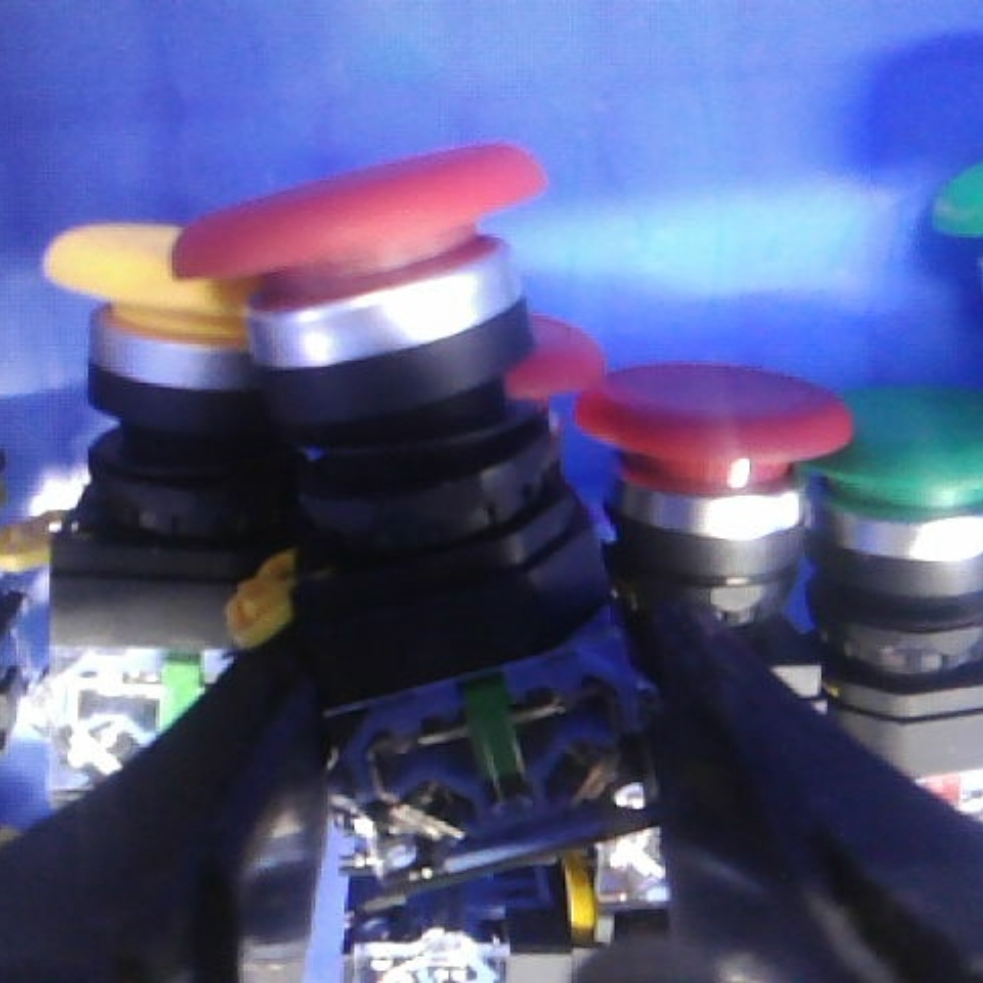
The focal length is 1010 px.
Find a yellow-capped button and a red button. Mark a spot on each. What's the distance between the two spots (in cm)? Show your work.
Yellow-capped button: at (111, 261), depth ~ 11.7 cm
Red button: at (386, 216), depth ~ 9.5 cm
Offset across the image ~ 3.4 cm
Depth offset = 11.7 - 9.5 = 2.2 cm
Distance = sqrt(offset across the image**2 + depth offset**2) = sqrt(3.4**2 + 2.2**2) = 4.0 cm
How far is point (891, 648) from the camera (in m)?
0.14
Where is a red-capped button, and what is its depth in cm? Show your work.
Position in the image: (699, 429)
Opposite edges: (582, 428), (850, 428)
Apparent size = 850 - 582 = 268 px
Physical size ~ 3.5 cm
Distance from the camera = focal length * physical size / apparent size = 1010 * 3.5 / 268 = 13.2 cm
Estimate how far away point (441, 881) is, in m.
0.11
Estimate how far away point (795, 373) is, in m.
0.16
